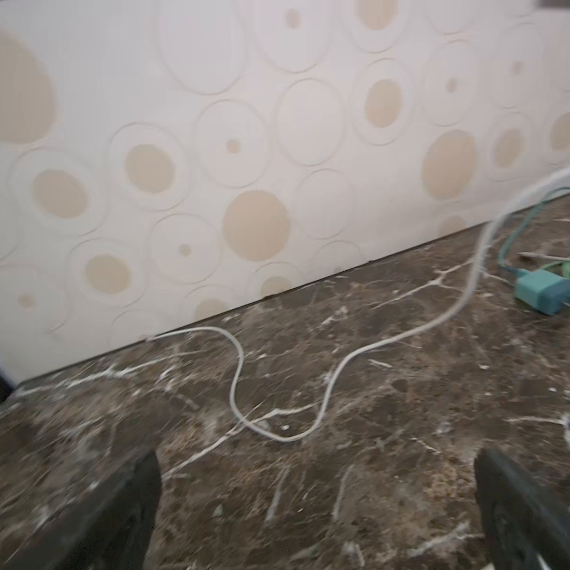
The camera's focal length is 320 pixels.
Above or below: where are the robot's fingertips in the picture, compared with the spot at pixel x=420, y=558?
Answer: above
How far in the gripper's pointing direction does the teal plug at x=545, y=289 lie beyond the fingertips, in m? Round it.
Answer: 0.25
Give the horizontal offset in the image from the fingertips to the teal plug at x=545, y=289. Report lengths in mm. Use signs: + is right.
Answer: 257
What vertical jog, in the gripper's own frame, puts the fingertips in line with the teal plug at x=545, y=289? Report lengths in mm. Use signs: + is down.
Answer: 76
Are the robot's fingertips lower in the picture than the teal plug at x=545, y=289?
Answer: yes
